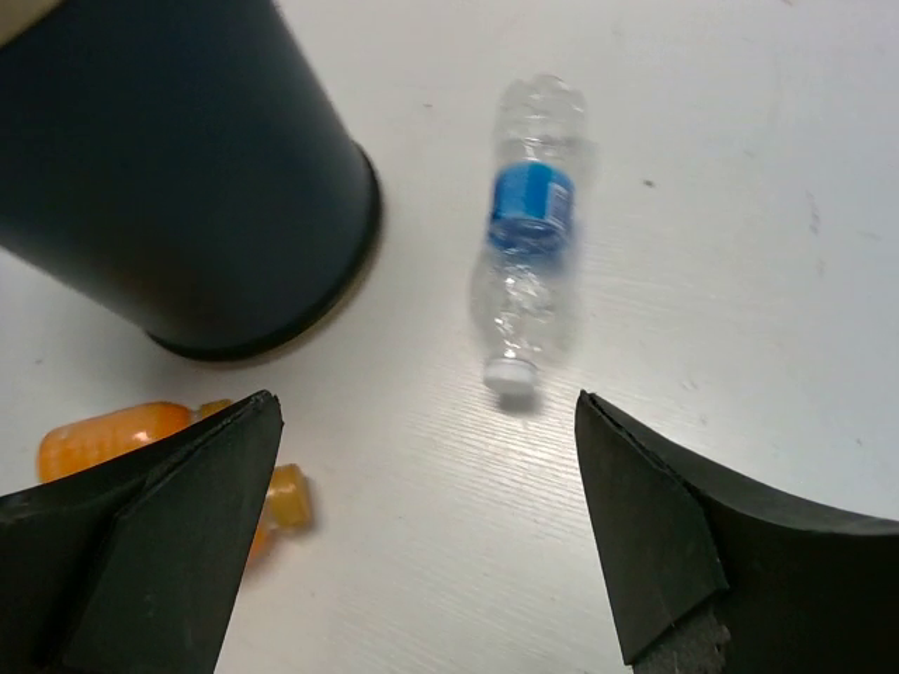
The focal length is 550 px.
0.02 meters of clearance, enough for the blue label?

No.

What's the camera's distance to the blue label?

0.355 meters.

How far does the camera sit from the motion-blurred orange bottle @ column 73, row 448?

0.345 meters.

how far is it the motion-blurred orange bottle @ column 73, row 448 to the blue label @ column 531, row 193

0.335 meters.

